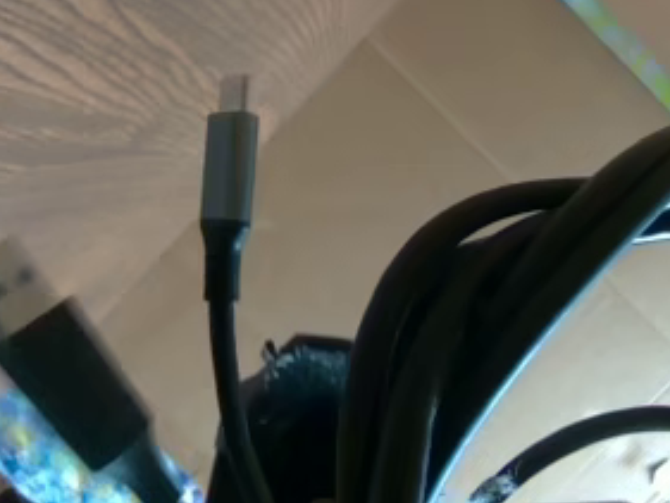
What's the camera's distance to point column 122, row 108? 420 mm
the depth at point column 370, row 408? 83 mm
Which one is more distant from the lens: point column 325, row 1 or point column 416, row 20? Point column 416, row 20
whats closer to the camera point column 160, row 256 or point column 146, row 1 Point column 146, row 1
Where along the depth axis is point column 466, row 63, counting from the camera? 1009 mm
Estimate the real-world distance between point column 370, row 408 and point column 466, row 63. 978 mm
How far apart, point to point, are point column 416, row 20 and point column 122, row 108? 663 mm
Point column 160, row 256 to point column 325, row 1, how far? 492 mm
